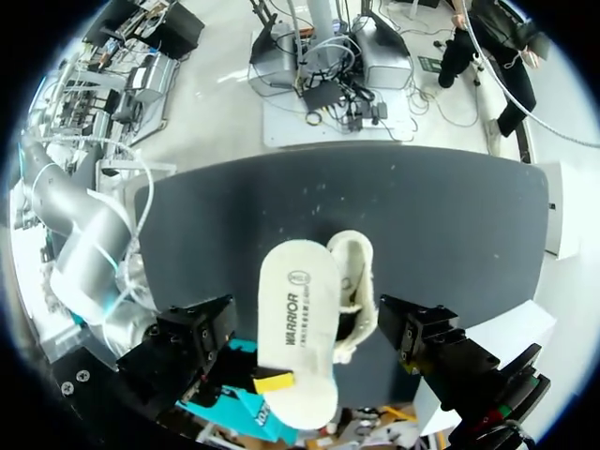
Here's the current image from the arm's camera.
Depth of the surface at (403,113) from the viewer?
31.9 inches
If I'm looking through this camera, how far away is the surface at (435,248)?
11.9 inches
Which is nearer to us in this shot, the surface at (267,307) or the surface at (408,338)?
the surface at (408,338)
